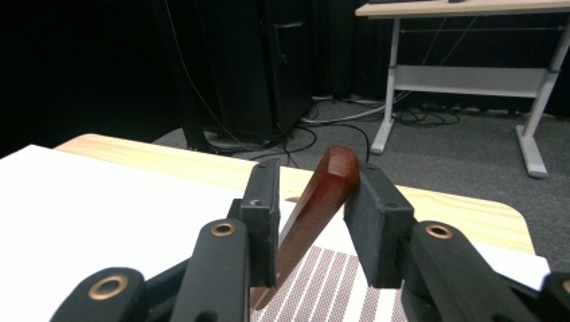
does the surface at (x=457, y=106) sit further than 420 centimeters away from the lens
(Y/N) N
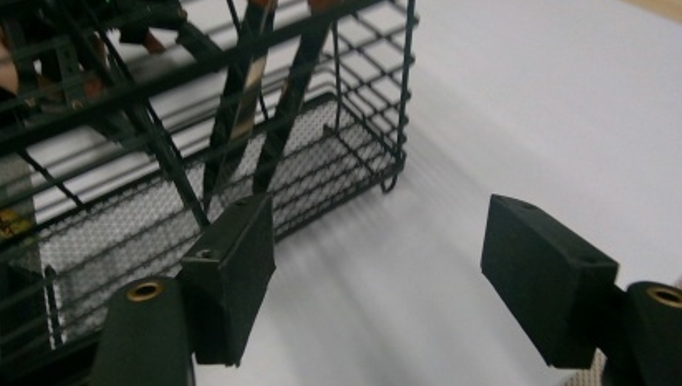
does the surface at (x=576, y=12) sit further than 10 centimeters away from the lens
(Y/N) Y
